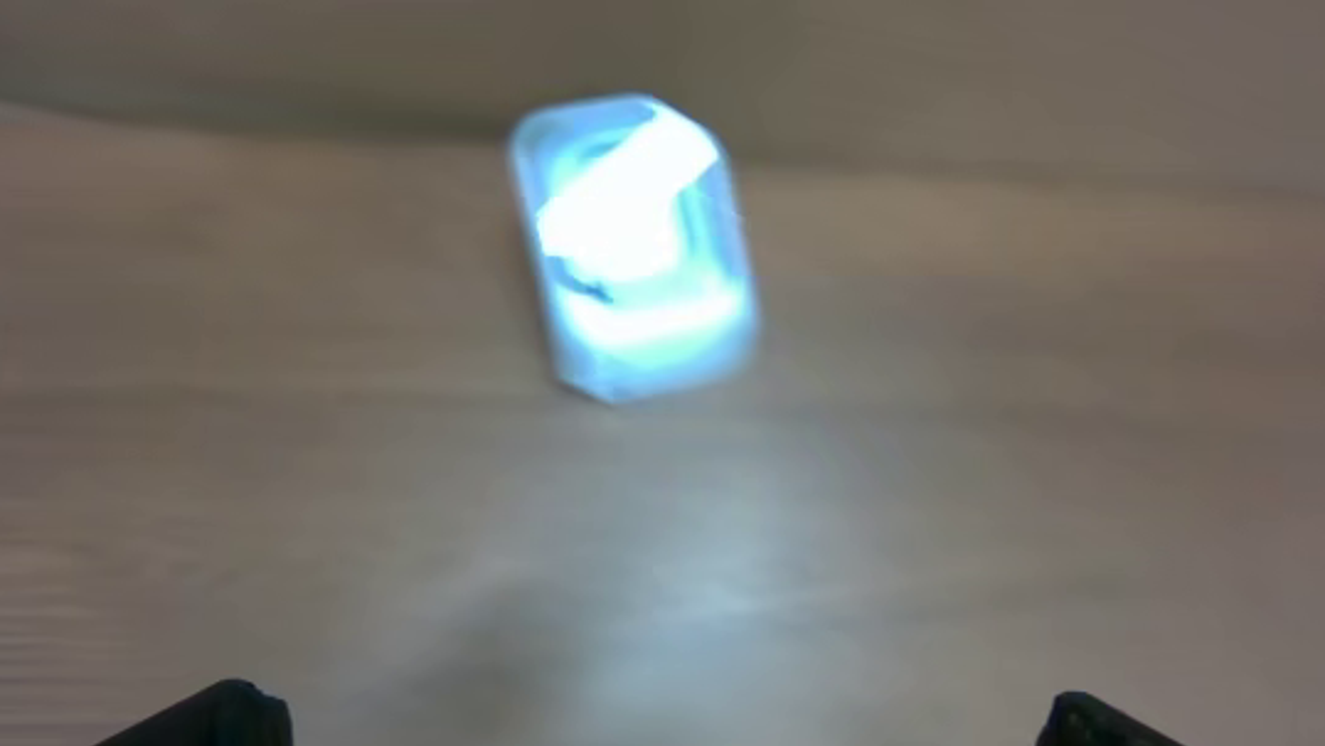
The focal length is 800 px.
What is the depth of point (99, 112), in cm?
46.8
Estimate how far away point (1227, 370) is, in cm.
48.6
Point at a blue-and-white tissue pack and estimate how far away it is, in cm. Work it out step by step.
Location: (616, 161)
Edges: (605, 100), (669, 391)
Span in the image = sqrt((669 - 605)**2 + (391 - 100)**2) = 298 px
True span ~ 15.1 cm
Depth = focal length * true span / span in the image = 800 * 15.1 / 298 = 40.5 cm
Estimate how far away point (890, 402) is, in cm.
45.9
